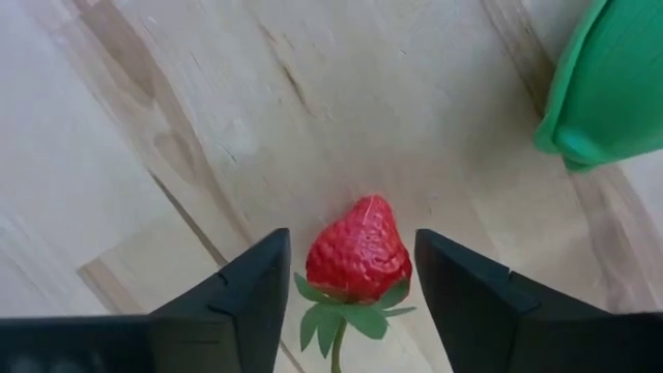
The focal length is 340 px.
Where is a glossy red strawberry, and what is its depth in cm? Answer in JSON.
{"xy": [357, 260], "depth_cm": 9.1}
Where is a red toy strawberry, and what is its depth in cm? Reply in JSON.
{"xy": [355, 284], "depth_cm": 9.0}
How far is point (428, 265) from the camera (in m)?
0.096
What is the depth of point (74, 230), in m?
0.115
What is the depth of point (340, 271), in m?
0.091
